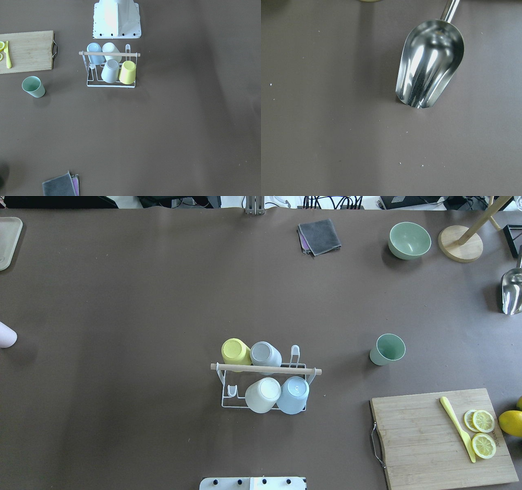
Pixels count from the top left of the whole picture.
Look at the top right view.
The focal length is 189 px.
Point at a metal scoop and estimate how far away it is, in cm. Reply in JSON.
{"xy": [430, 79], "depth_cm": 31.8}
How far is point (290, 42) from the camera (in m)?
0.350
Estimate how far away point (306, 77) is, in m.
0.345
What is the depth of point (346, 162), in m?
0.334
